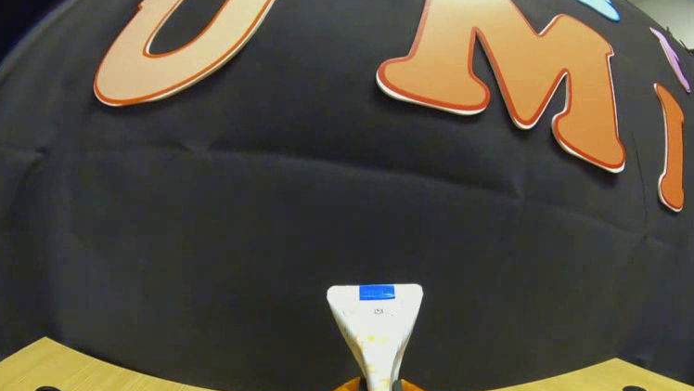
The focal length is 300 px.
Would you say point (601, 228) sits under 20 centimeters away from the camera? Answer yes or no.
no

